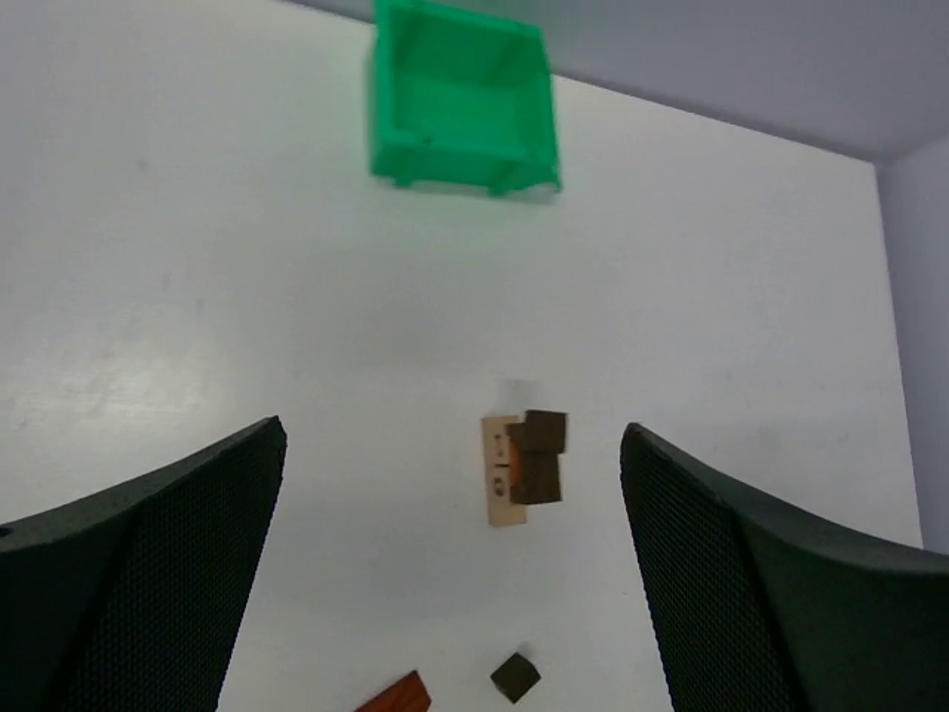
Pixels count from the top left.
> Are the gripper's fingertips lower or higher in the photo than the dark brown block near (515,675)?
Higher
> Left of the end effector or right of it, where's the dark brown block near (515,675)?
Right
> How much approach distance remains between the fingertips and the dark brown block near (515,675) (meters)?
~0.016 m
